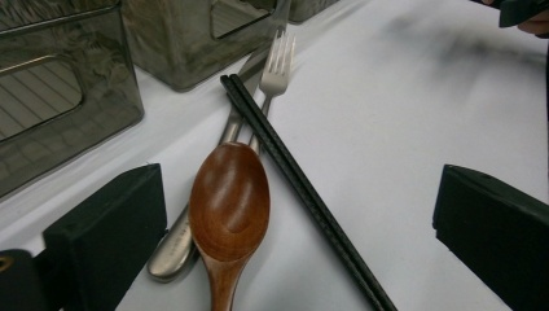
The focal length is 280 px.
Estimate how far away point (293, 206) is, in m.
0.17
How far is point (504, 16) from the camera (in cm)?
23.4
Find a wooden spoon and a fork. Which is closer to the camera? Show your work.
Wooden spoon: pixel (229, 202), depth: about 14.5 cm
Fork: pixel (275, 77), depth: about 24.6 cm
Compare the depths: 14.5 < 24.6
Closer to the camera: wooden spoon
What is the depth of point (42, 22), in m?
0.12
